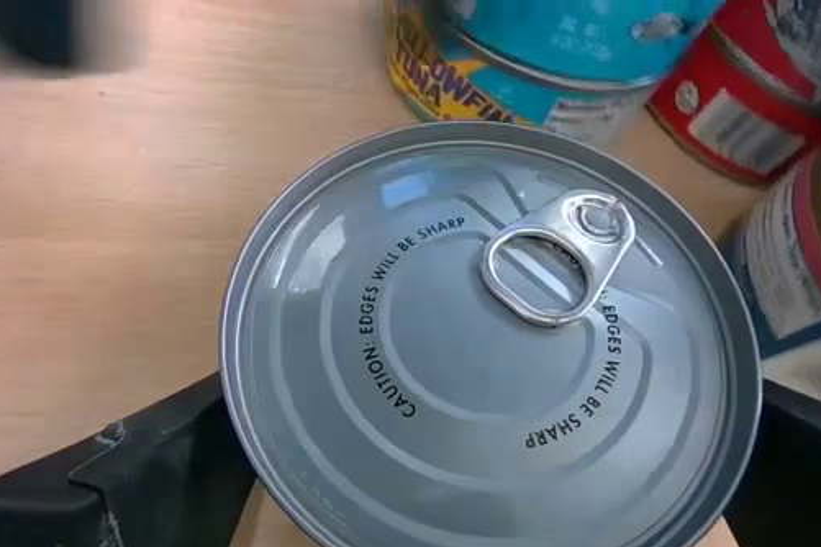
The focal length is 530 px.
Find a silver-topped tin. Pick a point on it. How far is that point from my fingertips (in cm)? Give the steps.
Where the fingertips would meet: at (488, 386), depth ~ 10.9 cm
Silver-topped tin: at (497, 451), depth ~ 7.4 cm
Ahead = object depth - fingertip depth = 7.4 - 10.9 = -3.5 cm
Right of the fingertips ~ -0.2 cm
Down from the fingertips ~ 0.3 cm
Distance = sqrt(ahead**2 + right**2 + down**2) = sqrt((-3.5)**2 + (-0.2)**2 + 0.3**2) = 3.5 cm
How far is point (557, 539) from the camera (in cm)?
7.3
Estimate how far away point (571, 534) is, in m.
0.07
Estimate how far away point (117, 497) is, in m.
0.06
